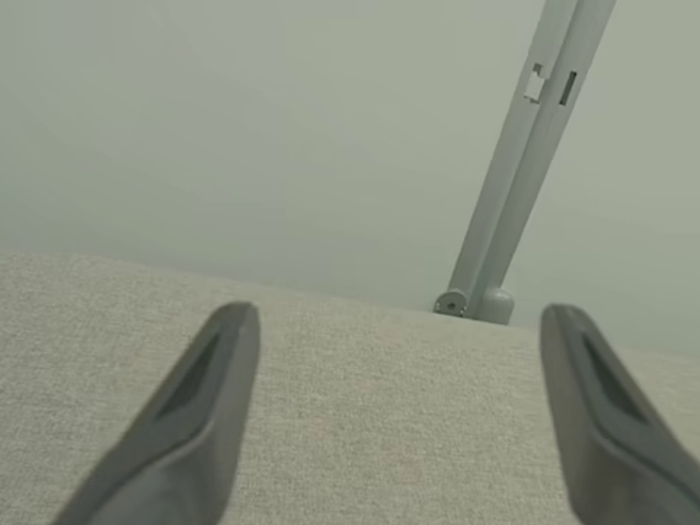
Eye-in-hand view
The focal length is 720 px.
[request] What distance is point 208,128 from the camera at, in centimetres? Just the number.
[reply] 70.7
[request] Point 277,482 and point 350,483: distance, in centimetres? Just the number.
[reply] 3.3
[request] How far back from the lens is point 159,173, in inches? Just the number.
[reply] 28.5
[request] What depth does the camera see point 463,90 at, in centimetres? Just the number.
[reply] 70.5
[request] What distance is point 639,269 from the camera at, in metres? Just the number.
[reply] 0.824
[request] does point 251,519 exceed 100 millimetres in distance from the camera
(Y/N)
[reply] Y
